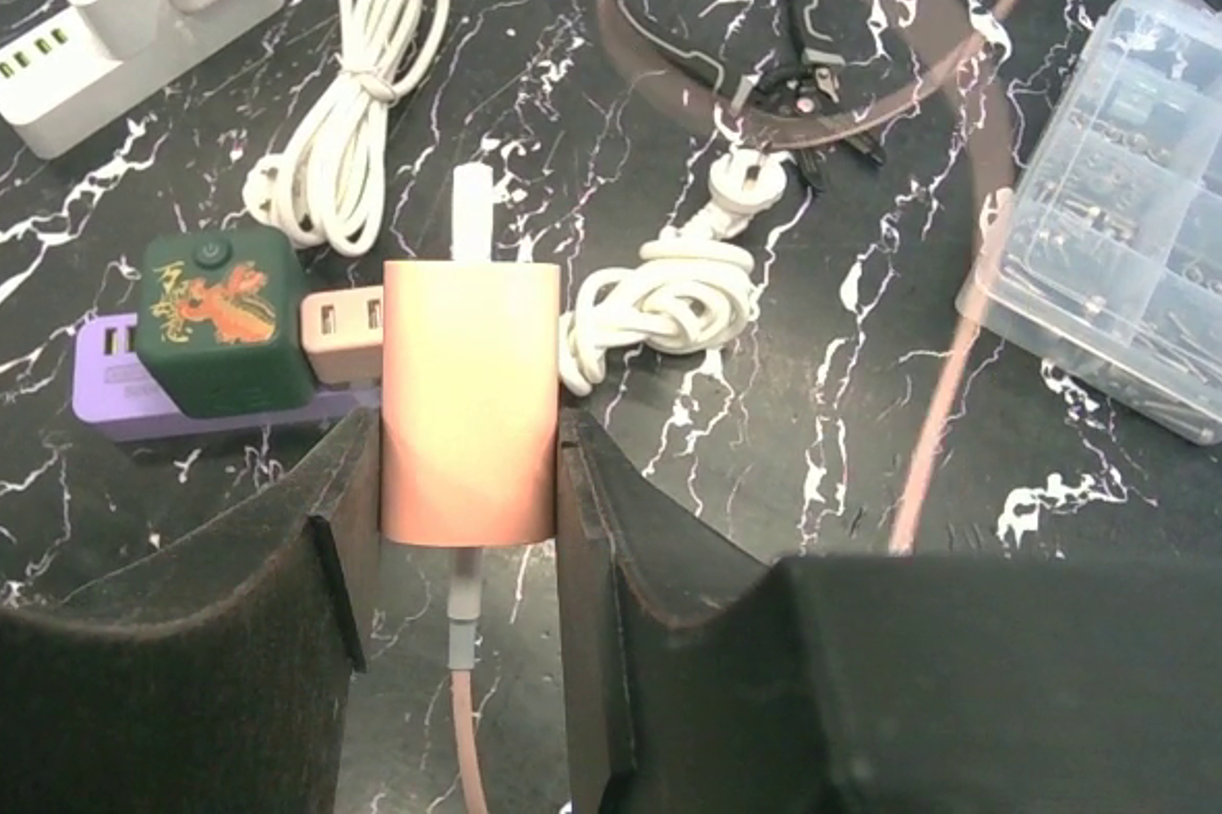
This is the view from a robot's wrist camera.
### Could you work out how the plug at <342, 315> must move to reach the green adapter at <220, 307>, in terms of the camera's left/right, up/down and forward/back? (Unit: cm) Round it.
left by 4 cm, up by 0 cm, back by 2 cm

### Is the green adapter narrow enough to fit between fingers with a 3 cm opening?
no

